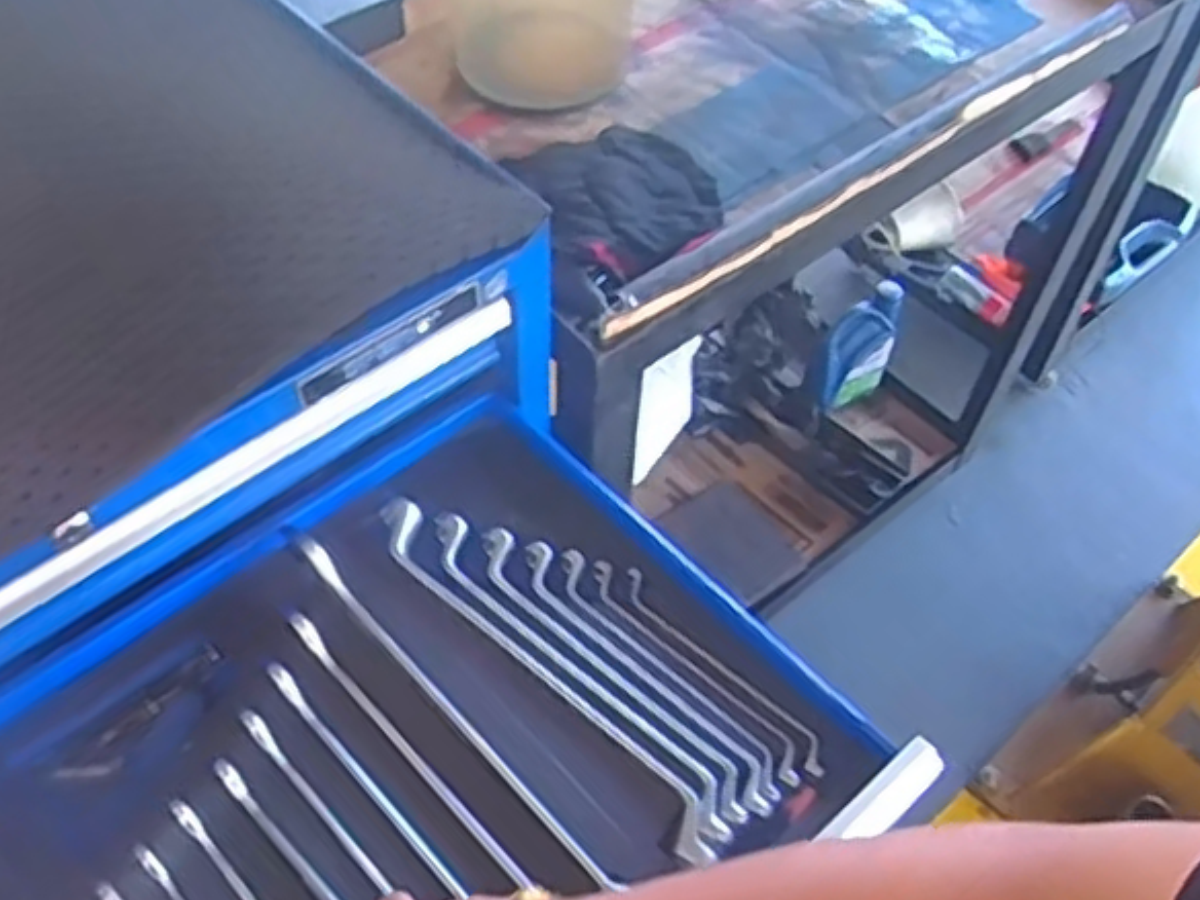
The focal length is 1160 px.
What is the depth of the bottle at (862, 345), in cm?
174.1
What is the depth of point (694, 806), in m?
0.710
